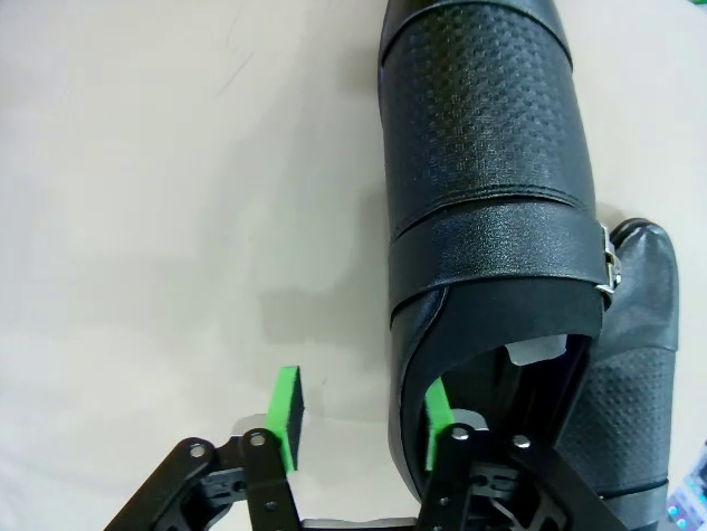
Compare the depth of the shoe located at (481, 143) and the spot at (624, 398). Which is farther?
The spot at (624, 398).

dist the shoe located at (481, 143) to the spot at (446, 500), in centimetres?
9.6 cm.

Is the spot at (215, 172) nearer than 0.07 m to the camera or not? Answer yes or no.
No.

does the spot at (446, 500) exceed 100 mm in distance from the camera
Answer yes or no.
No.

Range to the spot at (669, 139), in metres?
0.176 m.

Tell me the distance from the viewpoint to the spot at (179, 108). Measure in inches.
6.6 in.

